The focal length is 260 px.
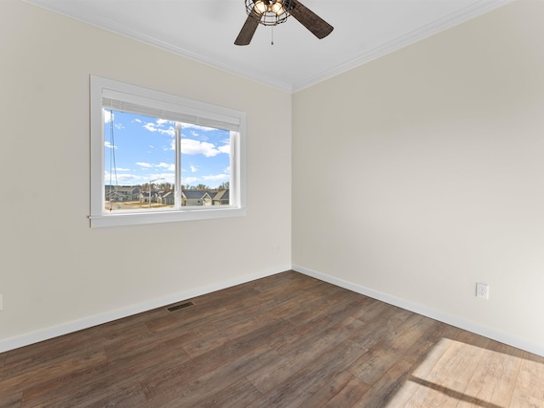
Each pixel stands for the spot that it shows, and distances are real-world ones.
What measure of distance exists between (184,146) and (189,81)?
0.71 meters

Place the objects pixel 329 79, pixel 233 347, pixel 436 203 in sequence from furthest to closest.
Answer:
pixel 329 79, pixel 436 203, pixel 233 347

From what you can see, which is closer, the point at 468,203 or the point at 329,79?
the point at 468,203

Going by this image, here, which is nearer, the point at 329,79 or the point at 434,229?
the point at 434,229

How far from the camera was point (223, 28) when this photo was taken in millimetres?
2458

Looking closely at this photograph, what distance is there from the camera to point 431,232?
248 cm

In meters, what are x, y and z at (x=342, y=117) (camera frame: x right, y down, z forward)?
(0.88, -1.08, 3.21)

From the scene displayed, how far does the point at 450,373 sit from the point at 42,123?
11.6ft

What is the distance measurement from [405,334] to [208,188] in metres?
2.51

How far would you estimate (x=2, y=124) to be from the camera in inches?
75.9

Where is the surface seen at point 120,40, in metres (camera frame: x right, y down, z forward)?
(-1.41, -1.53, 2.42)

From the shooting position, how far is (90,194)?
230cm

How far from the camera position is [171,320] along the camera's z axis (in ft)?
8.04

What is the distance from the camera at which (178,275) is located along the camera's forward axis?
284 centimetres

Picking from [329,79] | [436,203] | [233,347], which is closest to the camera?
[233,347]

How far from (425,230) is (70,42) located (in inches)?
141

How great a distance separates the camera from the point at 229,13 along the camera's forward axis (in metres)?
2.26

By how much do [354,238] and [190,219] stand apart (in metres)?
1.93

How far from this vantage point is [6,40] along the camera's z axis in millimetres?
1933

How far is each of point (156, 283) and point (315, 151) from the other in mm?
2527

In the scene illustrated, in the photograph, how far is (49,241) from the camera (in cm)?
212

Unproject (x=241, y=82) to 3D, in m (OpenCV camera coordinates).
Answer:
(-0.39, -1.55, 3.30)
